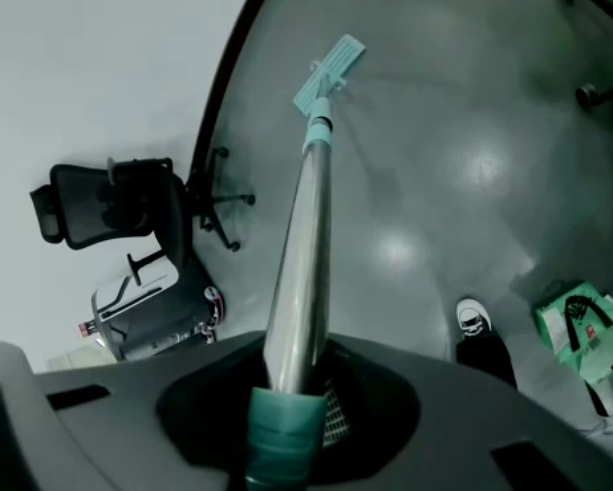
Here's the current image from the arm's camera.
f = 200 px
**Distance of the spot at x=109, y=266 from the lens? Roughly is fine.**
129 cm.

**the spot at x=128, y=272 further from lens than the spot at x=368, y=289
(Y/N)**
Y.

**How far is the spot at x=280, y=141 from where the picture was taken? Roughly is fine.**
90 cm.

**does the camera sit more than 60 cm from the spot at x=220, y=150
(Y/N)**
Y.

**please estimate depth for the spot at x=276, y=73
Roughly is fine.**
78 cm.

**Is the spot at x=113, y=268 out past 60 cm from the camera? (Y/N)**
Y.

